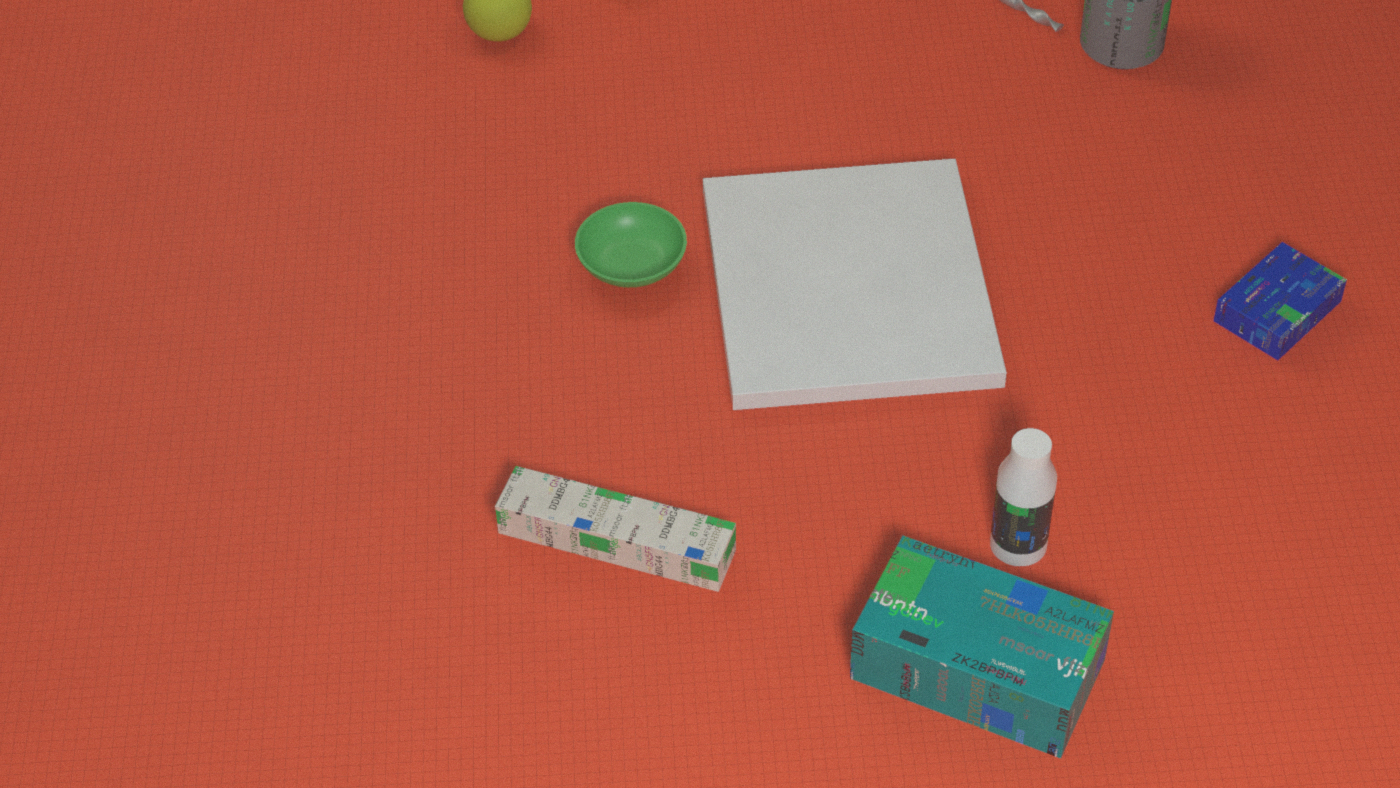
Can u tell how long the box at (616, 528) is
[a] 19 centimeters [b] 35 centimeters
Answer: a
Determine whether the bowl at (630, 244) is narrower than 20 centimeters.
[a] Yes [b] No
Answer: a
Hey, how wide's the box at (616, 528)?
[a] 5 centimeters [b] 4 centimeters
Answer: a
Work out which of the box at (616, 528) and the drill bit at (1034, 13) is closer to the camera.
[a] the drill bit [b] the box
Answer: b
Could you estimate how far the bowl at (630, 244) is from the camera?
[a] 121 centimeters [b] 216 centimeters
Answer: b
